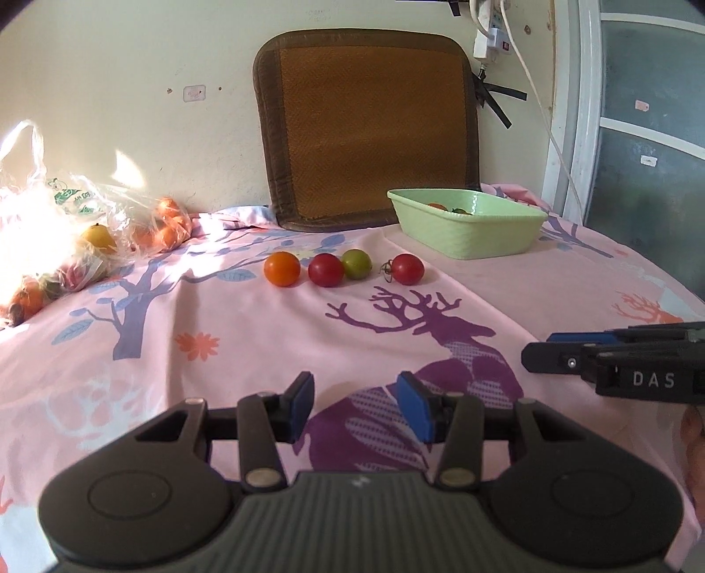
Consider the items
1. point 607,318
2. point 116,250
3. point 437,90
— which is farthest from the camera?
point 437,90

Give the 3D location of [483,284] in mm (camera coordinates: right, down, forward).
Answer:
(113, -17, 288)

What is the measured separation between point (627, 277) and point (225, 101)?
60.4 cm

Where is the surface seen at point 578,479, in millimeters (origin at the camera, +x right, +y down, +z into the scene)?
(46, 37, 50)

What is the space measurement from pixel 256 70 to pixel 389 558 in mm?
507

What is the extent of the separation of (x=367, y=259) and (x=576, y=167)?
633mm

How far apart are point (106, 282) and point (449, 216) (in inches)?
14.48

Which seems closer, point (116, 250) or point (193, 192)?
point (116, 250)

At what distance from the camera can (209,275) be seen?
29.1 centimetres

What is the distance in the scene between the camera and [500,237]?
1.089 ft

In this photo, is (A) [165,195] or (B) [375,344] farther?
(A) [165,195]

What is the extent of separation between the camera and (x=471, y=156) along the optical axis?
540 mm

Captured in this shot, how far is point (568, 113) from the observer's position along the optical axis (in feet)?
1.781

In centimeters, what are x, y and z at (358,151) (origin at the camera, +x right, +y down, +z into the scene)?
(-0.2, -23.4, 47.1)

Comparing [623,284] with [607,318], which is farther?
[623,284]

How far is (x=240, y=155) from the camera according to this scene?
0.426 metres

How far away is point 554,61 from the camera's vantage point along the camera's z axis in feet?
1.658

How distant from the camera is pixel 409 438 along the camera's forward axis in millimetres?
146

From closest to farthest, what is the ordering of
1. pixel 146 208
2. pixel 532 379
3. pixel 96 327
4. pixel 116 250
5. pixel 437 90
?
pixel 532 379, pixel 96 327, pixel 116 250, pixel 146 208, pixel 437 90

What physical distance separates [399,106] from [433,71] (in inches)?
3.76

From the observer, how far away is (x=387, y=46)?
0.395 metres

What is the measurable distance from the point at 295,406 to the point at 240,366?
92 mm

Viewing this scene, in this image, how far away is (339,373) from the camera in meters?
0.184
